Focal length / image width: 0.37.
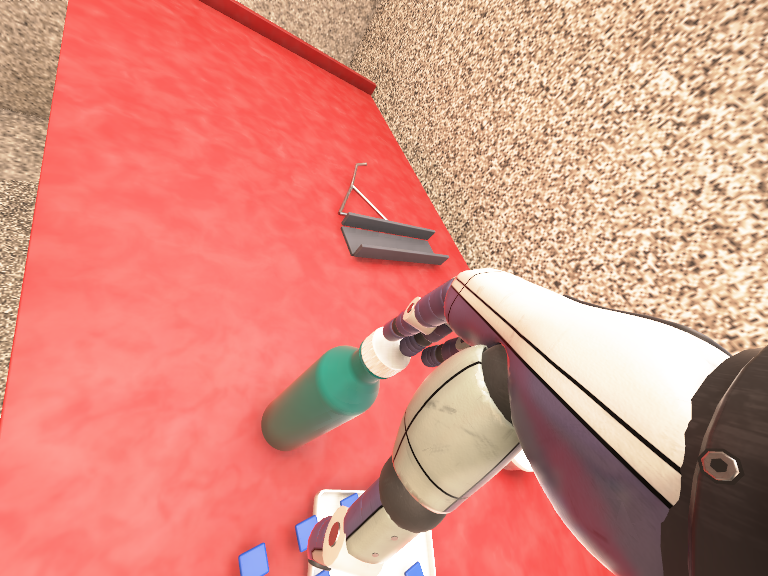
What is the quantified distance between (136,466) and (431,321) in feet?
0.963

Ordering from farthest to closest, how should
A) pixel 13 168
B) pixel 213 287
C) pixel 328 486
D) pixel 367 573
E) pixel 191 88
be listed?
pixel 13 168 → pixel 191 88 → pixel 213 287 → pixel 328 486 → pixel 367 573

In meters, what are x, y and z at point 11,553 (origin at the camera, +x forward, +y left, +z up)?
(0.205, 0.251, -0.179)

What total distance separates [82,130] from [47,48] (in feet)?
4.198

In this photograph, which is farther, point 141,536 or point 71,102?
point 71,102

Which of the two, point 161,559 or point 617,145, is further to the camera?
point 617,145

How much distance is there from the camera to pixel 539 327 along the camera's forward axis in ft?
0.233

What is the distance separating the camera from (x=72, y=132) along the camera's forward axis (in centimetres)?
39.5

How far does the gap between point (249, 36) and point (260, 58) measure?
105mm

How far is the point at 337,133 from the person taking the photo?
832 millimetres

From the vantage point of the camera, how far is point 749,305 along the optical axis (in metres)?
0.554

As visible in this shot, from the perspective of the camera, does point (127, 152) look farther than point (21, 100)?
No

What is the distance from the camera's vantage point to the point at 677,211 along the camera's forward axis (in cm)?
62.6

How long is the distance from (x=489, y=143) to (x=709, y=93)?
0.471m

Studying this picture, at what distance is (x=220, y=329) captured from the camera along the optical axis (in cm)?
36.5

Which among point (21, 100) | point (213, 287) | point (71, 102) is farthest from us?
point (21, 100)

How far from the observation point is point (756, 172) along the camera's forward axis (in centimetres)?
54.9

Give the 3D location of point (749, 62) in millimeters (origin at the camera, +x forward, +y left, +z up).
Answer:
(557, -668, 412)

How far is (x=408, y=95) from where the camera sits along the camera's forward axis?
1.208m

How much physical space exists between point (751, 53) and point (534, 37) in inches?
18.43

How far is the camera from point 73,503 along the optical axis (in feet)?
0.760

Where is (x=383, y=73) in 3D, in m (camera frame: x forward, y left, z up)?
(1.323, 0.002, 0.932)

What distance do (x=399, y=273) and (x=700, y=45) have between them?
747 millimetres
